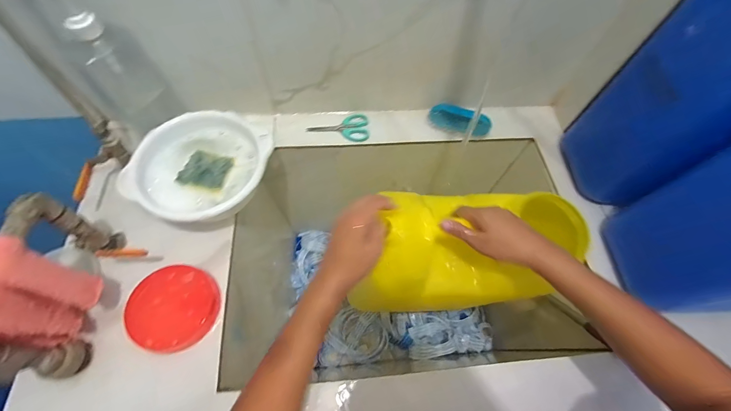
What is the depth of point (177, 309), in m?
0.456
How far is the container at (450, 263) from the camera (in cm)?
47.1
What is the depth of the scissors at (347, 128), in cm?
65.0
